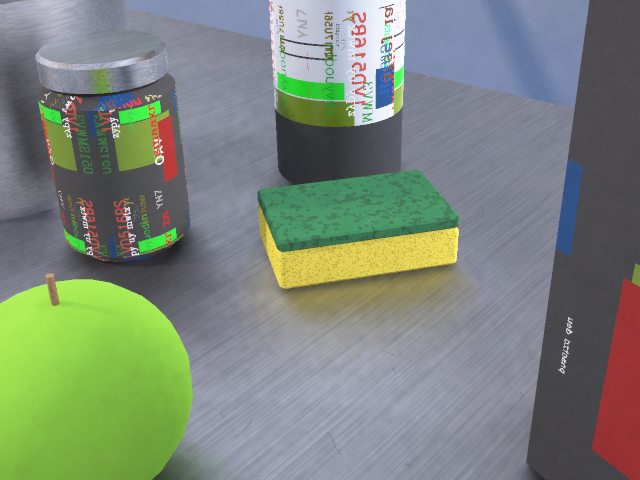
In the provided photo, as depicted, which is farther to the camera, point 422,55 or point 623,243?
point 422,55

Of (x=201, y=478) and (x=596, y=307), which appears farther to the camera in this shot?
(x=201, y=478)

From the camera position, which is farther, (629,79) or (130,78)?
(130,78)

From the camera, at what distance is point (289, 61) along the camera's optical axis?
45.0cm

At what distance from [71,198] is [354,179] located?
142 mm

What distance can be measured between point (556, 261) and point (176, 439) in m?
0.131

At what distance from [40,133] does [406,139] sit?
230 mm

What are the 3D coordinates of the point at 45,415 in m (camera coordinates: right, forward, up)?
(-0.078, 0.232, -0.050)

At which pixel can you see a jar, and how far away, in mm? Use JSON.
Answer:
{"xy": [114, 143], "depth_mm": 375}

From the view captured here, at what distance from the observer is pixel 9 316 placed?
25.0 centimetres

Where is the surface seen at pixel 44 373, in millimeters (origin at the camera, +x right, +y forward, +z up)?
(-79, 235, -38)

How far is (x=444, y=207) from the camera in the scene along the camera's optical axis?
398 mm

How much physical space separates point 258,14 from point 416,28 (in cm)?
22.4

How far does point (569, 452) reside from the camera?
26.3 centimetres

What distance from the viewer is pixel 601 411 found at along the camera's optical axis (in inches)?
9.65

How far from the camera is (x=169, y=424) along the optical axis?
254 millimetres

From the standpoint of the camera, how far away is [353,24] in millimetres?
429

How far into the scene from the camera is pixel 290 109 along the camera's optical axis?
1.522ft
